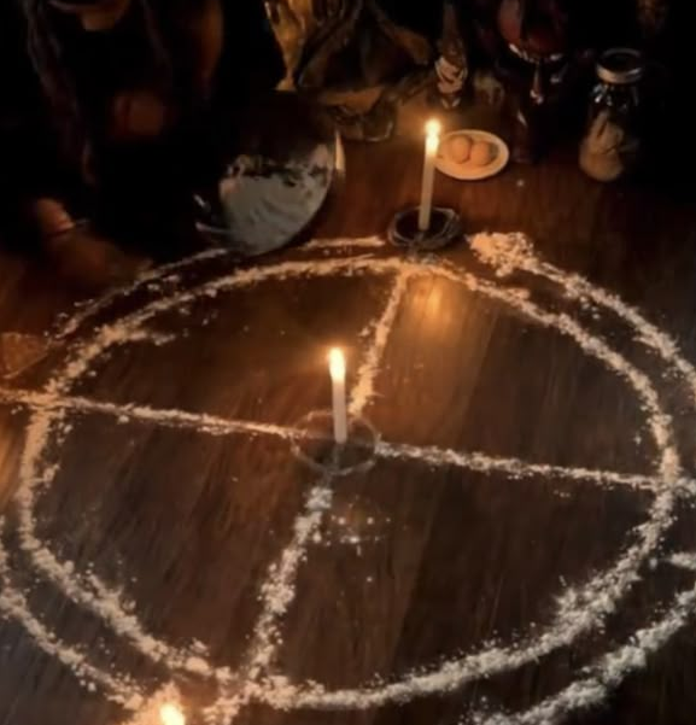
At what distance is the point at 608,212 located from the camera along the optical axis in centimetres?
263

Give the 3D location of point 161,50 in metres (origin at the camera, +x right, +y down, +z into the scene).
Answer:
(-0.34, -0.56, 2.47)

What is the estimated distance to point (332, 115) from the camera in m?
2.82

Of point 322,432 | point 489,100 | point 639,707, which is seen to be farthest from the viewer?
point 489,100

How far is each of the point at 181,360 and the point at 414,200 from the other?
2.01 ft

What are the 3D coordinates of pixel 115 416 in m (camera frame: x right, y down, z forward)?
(-0.39, 0.09, 2.27)

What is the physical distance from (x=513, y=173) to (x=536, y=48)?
0.25 metres

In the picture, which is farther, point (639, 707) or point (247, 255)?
point (247, 255)

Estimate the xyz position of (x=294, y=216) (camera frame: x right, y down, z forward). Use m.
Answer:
(-0.10, -0.28, 2.60)

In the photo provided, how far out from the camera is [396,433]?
222 centimetres

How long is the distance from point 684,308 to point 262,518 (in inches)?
34.0

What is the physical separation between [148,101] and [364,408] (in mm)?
740

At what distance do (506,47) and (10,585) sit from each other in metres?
1.49

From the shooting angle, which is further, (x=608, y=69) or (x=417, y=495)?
(x=608, y=69)

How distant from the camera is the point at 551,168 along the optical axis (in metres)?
2.74

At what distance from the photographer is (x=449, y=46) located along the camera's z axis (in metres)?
2.81

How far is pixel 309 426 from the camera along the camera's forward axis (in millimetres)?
2233

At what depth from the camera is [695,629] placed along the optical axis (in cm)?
192

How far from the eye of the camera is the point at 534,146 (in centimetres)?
274

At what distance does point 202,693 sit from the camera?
1872 mm

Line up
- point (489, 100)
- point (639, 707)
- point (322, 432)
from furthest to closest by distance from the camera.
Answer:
point (489, 100) → point (322, 432) → point (639, 707)

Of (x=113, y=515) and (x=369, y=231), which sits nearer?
(x=113, y=515)

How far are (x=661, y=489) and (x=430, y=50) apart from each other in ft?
3.84
